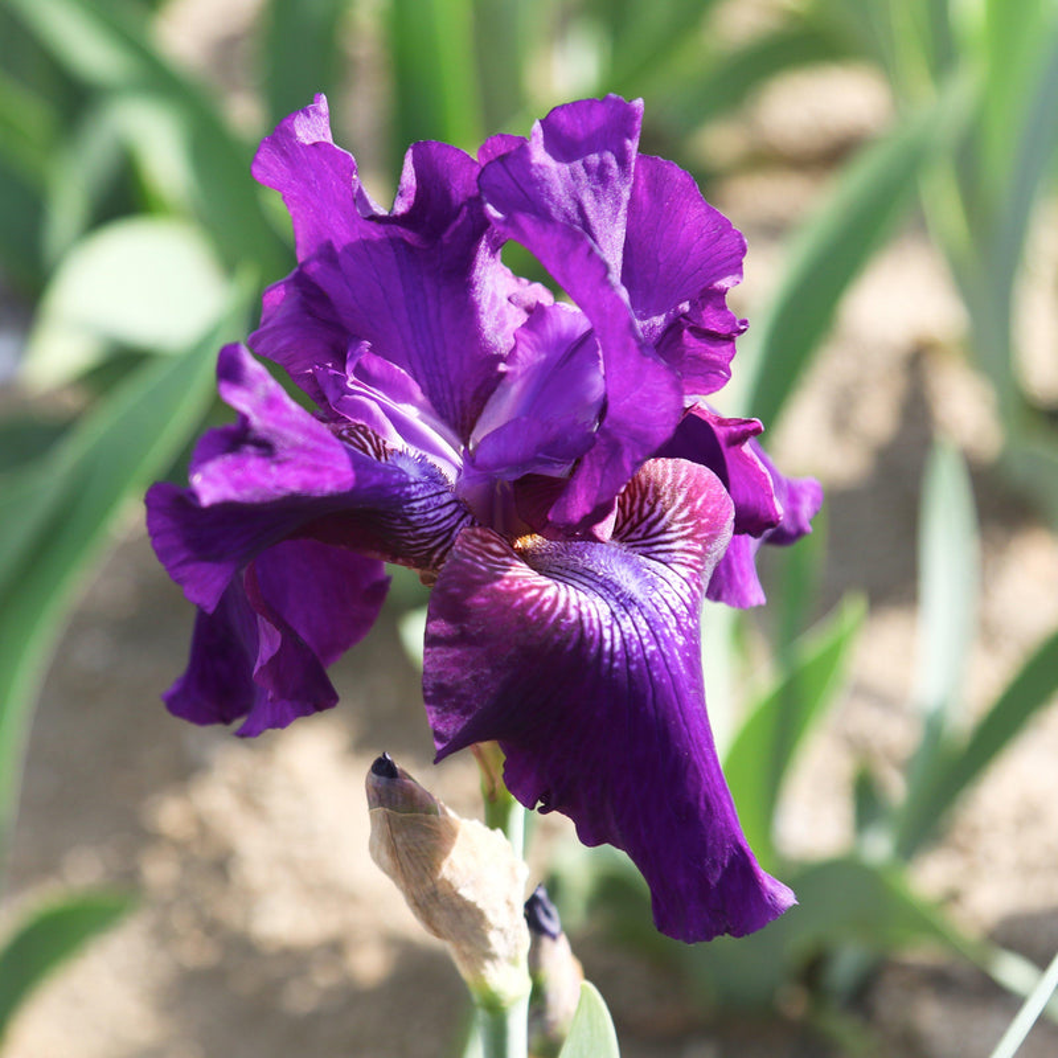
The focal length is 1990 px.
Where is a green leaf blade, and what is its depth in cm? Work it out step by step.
Location: (787, 724)
Opposite edges: (742, 827), (853, 597)
Apparent span = √((853 - 742)² + (827 - 597)²) = 255 px
Physical span ≈ 6.5 cm
Distance = focal length · physical span / apparent span = 1990 · 6.5 / 255 = 50.7 cm
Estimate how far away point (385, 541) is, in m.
0.314
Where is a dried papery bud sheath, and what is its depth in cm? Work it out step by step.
Location: (454, 881)
Opposite edges: (374, 762), (525, 995)
Apparent span = √((525 - 374)² + (995 - 762)²) = 278 px
Physical span ≈ 4.4 cm
Distance = focal length · physical span / apparent span = 1990 · 4.4 / 278 = 31.5 cm
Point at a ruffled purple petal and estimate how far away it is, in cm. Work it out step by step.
Location: (606, 691)
Opposite edges: (538, 540), (705, 936)
Apparent span = √((705 - 538)² + (936 - 540)²) = 430 px
Physical span ≈ 6.3 cm
Distance = focal length · physical span / apparent span = 1990 · 6.3 / 430 = 29.2 cm
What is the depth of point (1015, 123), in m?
0.723
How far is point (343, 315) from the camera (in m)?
0.333
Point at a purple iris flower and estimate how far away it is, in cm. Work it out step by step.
Location: (497, 480)
Opposite edges: (319, 97), (663, 930)
Apparent span = √((663 - 319)² + (930 - 97)²) = 901 px
Physical span ≈ 14.3 cm
Distance = focal length · physical span / apparent span = 1990 · 14.3 / 901 = 31.6 cm
